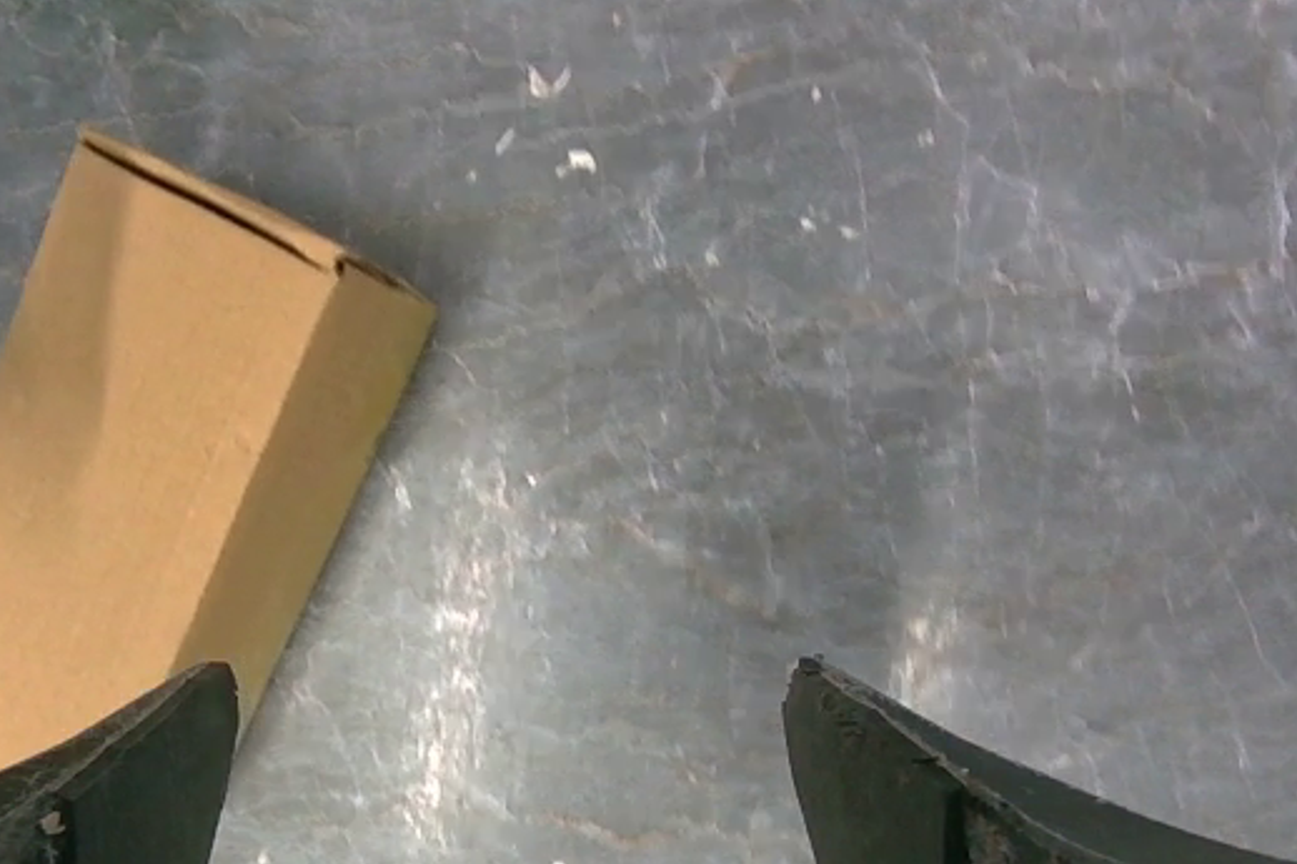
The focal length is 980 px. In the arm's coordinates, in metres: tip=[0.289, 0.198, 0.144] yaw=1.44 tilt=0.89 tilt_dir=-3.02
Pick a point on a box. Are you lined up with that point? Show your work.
Box: pixel (206, 366)
Where the gripper would land if it went straight down: (646, 619)
Offset right in the picture ≈ -0.102 m
Offset up in the picture ≈ 0.066 m
Picture right, in the arm's axes = (cos(yaw), sin(yaw)) = (cos(1.44), sin(1.44)) = (0.130, 0.991)
Picture up, in the arm's axes = (-sin(yaw), cos(yaw)) = (-0.991, 0.130)
Move = offset right × picture right + offset up × picture up = -0.102 × (0.130, 0.991) + 0.066 × (-0.991, 0.130) = (-0.079, -0.093) m
Target = tip + move = (0.289, 0.198) + (-0.079, -0.093) = (0.210, 0.105) m
Distance to move = √((-0.079)² + (-0.093)²) = 0.122 m
Lined up (within 0.02 m)? 0.122 ≥ 0.02, so no
